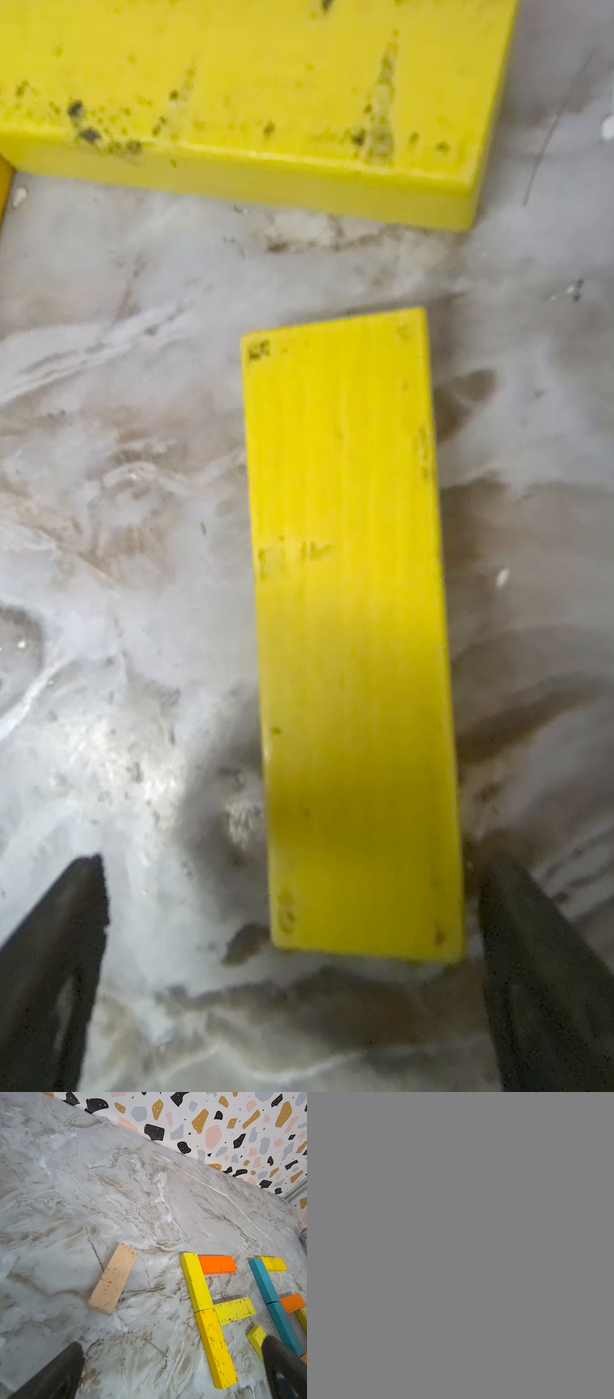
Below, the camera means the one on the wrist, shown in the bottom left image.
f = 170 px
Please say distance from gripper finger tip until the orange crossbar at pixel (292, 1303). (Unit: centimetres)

38.3

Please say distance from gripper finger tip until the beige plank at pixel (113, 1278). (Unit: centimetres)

13.4

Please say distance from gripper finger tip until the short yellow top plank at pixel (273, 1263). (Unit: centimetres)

39.8

